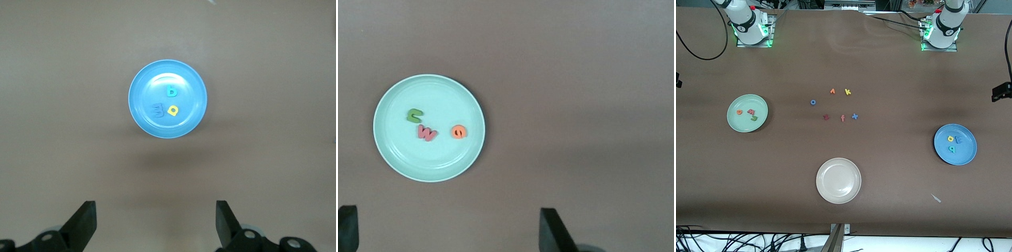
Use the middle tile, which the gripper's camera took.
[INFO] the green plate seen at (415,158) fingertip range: 42.7 centimeters
